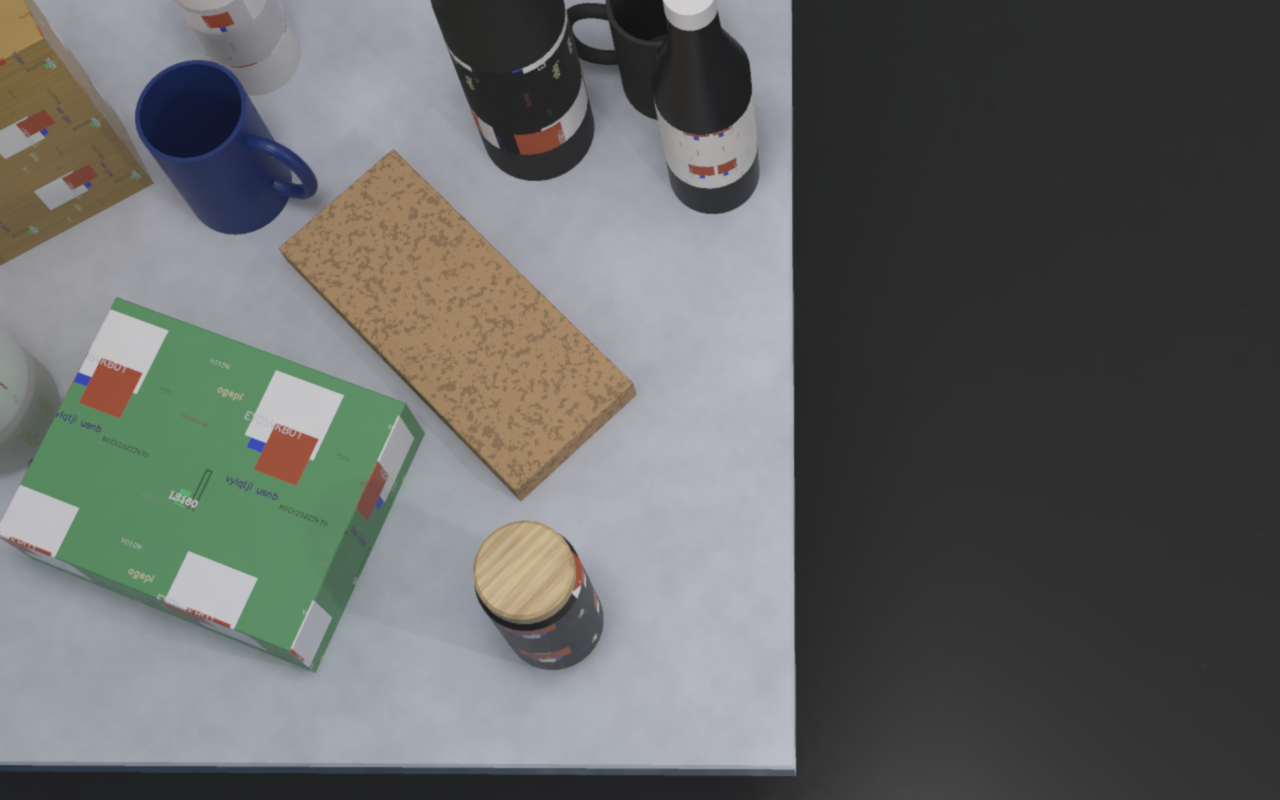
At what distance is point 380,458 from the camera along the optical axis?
3.991ft

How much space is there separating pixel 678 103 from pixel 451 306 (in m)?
0.21

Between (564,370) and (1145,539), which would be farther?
(1145,539)

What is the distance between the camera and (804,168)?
2.04 metres

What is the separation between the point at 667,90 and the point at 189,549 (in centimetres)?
39.8

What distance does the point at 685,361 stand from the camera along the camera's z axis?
1.28 m

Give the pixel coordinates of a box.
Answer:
[214, 482]

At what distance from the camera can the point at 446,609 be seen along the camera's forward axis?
4.080 ft

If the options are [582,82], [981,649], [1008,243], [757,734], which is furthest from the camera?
[1008,243]

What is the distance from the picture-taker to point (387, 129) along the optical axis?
4.457 feet

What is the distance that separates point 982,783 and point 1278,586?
332mm

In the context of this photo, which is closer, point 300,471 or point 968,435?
point 300,471

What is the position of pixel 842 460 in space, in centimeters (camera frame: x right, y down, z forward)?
(19.6, 5.8, 193.5)

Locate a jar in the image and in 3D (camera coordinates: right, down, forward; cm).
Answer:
(538, 595), at (-5.6, 10.8, 110.3)

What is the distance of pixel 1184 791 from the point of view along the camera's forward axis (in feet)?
5.91

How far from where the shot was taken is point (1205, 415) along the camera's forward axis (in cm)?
191.5

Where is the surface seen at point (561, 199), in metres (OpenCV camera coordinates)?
(-0.052, -0.133, 1.329)

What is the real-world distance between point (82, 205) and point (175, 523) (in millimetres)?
258

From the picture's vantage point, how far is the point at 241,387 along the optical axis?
123.9 centimetres
